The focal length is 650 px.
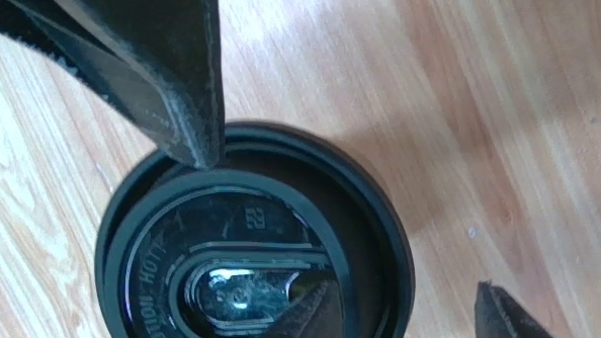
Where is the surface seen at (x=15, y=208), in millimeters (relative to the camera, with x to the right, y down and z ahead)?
(-121, 18, 303)

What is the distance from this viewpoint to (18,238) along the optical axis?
305 mm

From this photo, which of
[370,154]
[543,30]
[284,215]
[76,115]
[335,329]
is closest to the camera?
[335,329]

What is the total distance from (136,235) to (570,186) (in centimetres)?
16.5

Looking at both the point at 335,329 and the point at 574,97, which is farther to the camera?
the point at 574,97

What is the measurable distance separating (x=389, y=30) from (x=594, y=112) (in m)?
0.086

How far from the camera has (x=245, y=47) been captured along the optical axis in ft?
0.878

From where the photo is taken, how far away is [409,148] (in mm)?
259

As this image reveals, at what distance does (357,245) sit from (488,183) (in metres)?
0.108

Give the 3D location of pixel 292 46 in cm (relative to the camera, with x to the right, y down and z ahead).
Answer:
(-0.2, -4.8, 26.3)

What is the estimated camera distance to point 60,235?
30.0cm

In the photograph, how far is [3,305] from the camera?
312 millimetres

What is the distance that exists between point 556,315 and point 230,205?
0.522 feet

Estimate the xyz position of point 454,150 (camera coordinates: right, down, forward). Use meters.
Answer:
(0.062, -0.007, 0.255)

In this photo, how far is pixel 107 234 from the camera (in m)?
0.184

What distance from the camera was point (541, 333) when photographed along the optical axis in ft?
0.321

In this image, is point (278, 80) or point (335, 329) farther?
point (278, 80)

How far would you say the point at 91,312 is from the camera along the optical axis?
0.303m

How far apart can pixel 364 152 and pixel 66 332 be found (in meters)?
0.159

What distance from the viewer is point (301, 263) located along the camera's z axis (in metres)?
0.169

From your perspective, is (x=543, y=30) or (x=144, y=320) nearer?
(x=144, y=320)

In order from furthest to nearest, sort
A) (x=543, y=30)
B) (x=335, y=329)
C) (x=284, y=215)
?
(x=543, y=30), (x=284, y=215), (x=335, y=329)

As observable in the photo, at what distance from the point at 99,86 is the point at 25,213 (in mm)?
206
